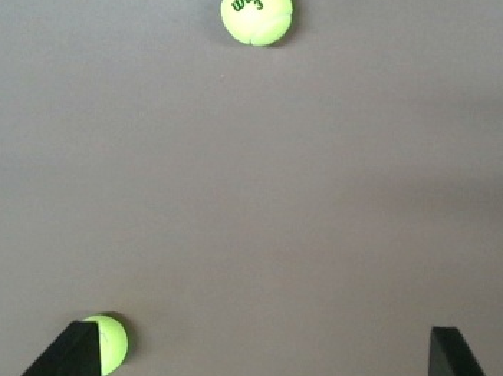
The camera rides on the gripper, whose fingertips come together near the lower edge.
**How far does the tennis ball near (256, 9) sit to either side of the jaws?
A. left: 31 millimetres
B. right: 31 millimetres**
A

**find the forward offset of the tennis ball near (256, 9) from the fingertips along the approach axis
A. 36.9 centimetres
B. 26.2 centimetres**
A

